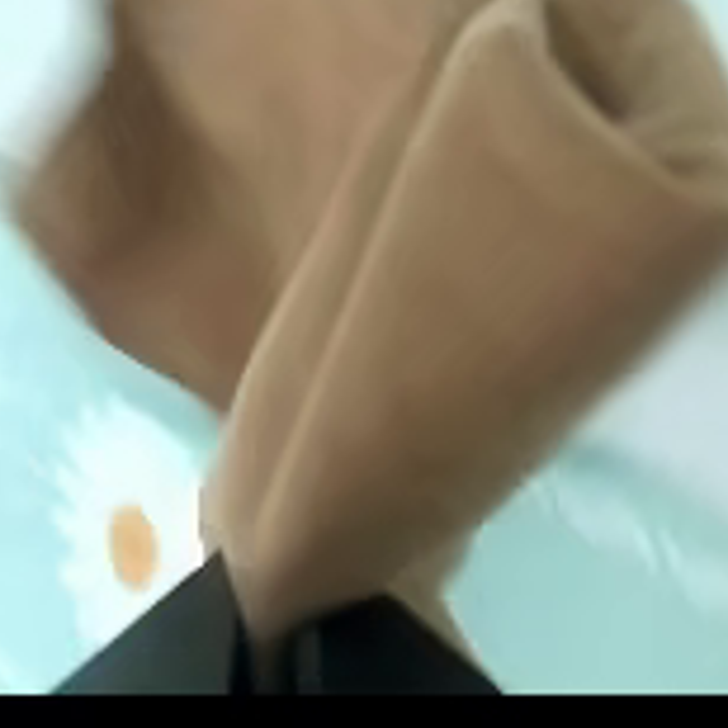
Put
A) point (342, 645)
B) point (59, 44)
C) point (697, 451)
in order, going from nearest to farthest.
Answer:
point (342, 645)
point (697, 451)
point (59, 44)

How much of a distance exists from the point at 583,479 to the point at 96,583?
0.864ft

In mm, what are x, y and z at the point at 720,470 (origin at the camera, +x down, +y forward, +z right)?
(26, 279, 88)

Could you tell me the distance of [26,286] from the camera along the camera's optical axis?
49.7 centimetres

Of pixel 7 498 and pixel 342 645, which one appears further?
pixel 7 498

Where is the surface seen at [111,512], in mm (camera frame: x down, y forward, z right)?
(66, 470, -111)

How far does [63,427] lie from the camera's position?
0.490 meters

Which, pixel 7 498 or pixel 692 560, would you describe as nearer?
pixel 692 560

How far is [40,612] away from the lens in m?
0.523

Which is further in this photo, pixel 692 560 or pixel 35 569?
pixel 35 569

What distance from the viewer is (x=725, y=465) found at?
27.8 cm

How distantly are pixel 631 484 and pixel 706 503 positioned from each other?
0.021m

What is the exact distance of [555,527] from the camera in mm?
314

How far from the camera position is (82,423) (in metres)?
0.479

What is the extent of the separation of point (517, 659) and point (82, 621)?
0.807ft

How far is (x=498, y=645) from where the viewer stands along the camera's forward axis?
33.2 cm

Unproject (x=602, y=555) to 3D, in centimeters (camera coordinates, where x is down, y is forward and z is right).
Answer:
(5.2, 30.5, 6.5)

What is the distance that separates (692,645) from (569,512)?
1.81 inches

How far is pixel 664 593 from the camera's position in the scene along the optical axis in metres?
0.293

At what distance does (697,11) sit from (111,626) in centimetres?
35.0

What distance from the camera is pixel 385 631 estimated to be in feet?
0.490

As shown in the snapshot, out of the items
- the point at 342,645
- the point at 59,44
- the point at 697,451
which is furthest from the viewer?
the point at 59,44

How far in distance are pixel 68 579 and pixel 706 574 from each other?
0.316 metres
